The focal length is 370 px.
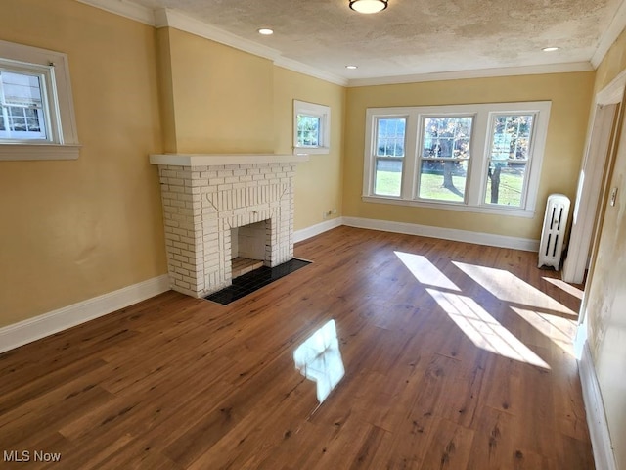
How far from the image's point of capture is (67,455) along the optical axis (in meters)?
1.78

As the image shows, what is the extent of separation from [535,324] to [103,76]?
4158 mm

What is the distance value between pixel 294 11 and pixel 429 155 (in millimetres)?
3568

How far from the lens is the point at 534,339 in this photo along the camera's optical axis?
2.91 meters

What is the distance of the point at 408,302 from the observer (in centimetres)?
359

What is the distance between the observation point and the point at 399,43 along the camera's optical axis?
12.8ft

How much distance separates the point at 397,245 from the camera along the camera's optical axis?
5594 millimetres

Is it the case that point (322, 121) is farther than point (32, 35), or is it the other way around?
point (322, 121)

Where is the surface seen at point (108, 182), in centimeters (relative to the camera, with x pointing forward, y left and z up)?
(310, 174, 44)

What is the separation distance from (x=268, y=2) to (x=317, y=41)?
1157 millimetres

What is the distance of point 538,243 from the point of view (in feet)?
17.3

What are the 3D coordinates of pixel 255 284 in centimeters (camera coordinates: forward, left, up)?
(397, 62, -54)

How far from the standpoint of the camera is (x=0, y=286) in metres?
2.56

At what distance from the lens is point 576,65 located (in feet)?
15.3

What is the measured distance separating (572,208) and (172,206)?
4992 mm

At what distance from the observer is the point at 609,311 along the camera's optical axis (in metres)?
2.04

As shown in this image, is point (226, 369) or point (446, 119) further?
point (446, 119)

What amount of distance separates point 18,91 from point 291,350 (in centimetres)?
266

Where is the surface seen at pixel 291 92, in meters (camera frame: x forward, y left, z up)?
(5.13, 0.30, 2.00)

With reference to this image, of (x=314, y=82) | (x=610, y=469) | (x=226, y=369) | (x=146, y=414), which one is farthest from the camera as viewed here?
(x=314, y=82)

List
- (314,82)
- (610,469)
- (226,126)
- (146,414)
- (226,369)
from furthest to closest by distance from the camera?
(314,82) > (226,126) > (226,369) > (146,414) > (610,469)

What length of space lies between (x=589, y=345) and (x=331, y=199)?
4536mm

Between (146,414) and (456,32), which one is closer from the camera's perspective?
(146,414)
